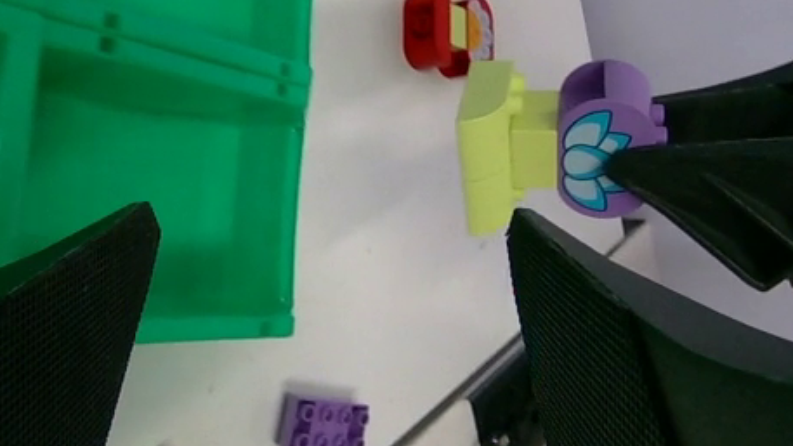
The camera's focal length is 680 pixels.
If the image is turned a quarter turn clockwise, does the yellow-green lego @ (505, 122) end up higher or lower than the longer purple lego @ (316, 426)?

Lower.

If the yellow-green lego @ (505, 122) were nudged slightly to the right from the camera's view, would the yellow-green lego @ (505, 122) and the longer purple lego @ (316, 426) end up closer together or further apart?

Further apart.

